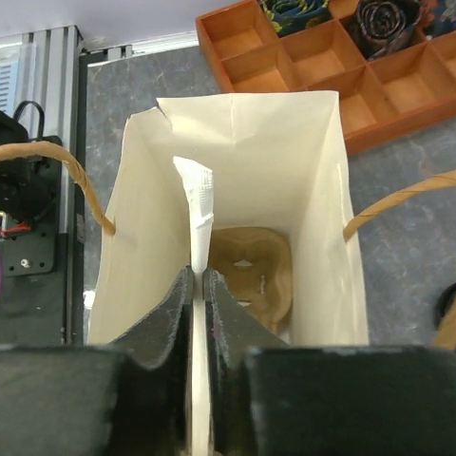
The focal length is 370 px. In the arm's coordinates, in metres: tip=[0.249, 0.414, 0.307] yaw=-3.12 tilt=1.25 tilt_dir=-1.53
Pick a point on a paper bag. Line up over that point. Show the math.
Paper bag: pixel (235, 161)
Spot straight below the gripper: (221, 343)
Error right in the picture ≈ 0.019 m
Error up in the picture ≈ 0.095 m
Picture right, in the arm's axes = (cos(yaw), sin(yaw)) = (cos(-3.12), sin(-3.12)) = (-1.000, -0.022)
Picture up, in the arm's axes = (-sin(yaw), cos(yaw)) = (0.022, -1.000)
Move = error right * picture right + error up * picture up = 0.019 * (-1.000, -0.022) + 0.095 * (0.022, -1.000) = (-0.017, -0.095) m
New position = tip + move = (0.249, 0.414) + (-0.017, -0.095) = (0.232, 0.319) m
Distance to move = sqrt((-0.017)^2 + (-0.095)^2) = 0.097 m
Lined up before the move (within 0.02 m)? 0.097 >= 0.02, so no
